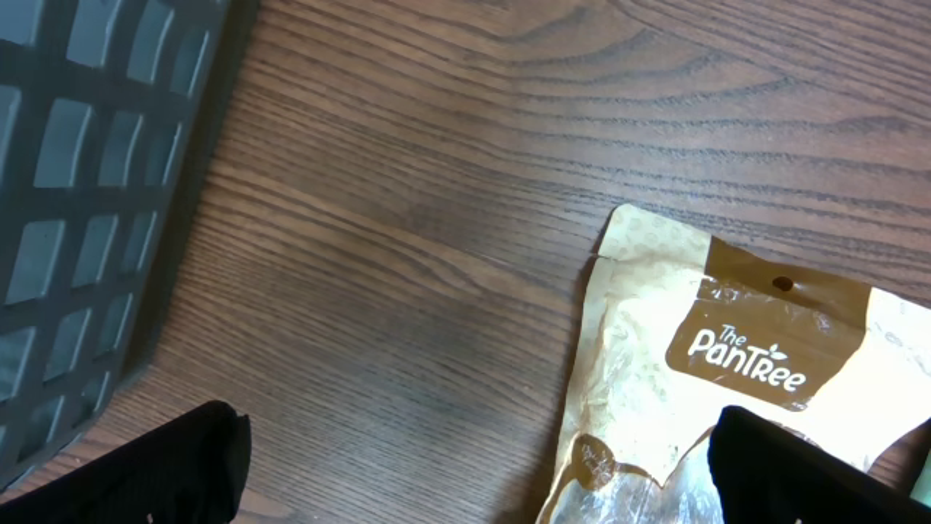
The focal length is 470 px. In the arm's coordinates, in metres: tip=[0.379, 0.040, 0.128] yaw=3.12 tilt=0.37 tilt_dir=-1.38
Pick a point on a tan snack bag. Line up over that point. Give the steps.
Tan snack bag: at (728, 363)
Going straight down, the gripper lands at: (489, 305)
Error right in the image ≈ 0.106 m
Error up in the image ≈ -0.020 m
Image right, in the arm's axes = (cos(yaw), sin(yaw)) = (cos(3.12), sin(3.12)) = (-1.000, 0.022)
Image up, in the arm's axes = (-sin(yaw), cos(yaw)) = (-0.022, -1.000)
Move = error right × image right + error up × image up = 0.106 × (-1.000, 0.022) + (-0.020) × (-0.022, -1.000) = (-0.106, 0.022) m
Target = tip + move = (0.379, 0.040) + (-0.106, 0.022) = (0.273, 0.062) m
Distance to move = √((-0.106)² + 0.022²) = 0.108 m
Lined up before the move (within 0.02 m)? 0.108 ≥ 0.02, so no
